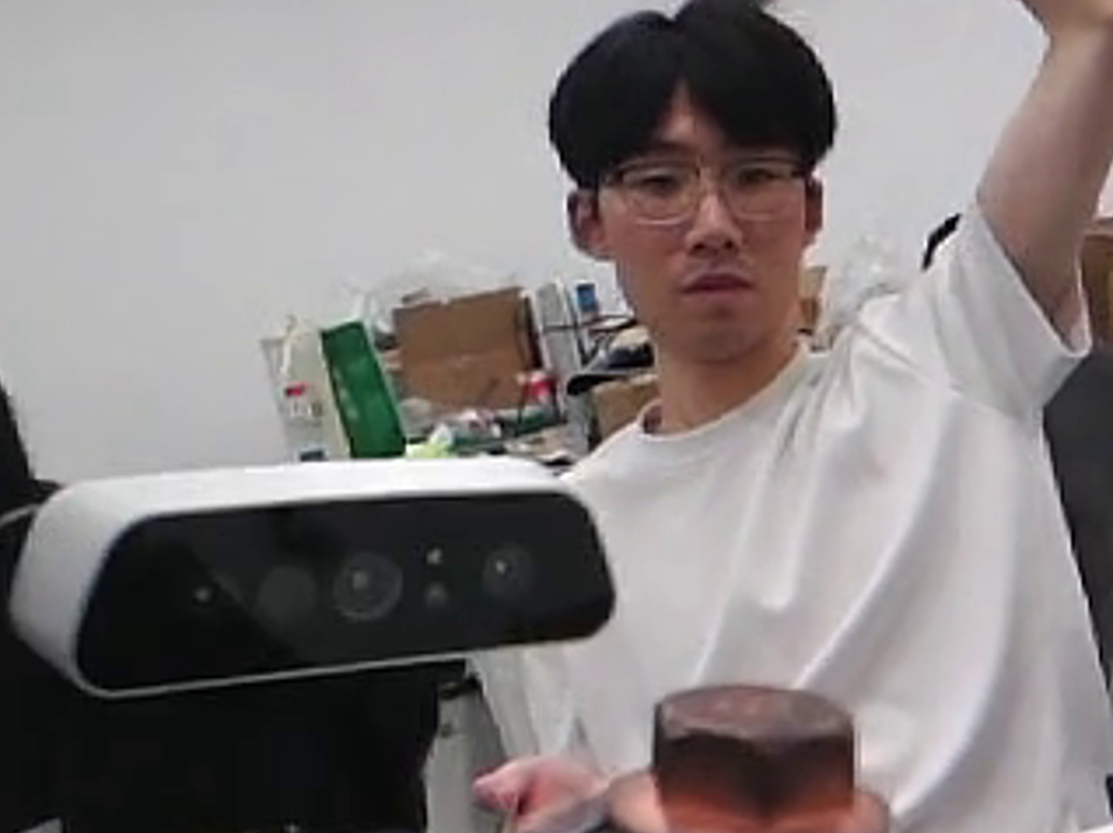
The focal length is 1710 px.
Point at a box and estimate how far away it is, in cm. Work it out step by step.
Location: (460, 348)
Edges: (400, 351), (530, 351)
Span in pixels = 530 − 400 = 130 px
Actual span ≈ 26.7 cm
Distance = focal length × actual span ÷ span in pixels = 1710 × 26.7 ÷ 130 = 351.2 cm
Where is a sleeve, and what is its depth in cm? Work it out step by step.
Location: (967, 320)
Edges: (923, 273), (1061, 380)
Span in pixels = √((1061 − 923)² + (380 − 273)²) = 175 px
Actual span ≈ 10.5 cm
Distance = focal length × actual span ÷ span in pixels = 1710 × 10.5 ÷ 175 = 102.6 cm
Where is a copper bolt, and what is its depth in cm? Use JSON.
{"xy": [747, 785], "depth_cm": 11.4}
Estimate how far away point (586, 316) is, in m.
3.52
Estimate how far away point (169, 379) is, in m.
3.61
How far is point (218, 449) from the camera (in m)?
3.61
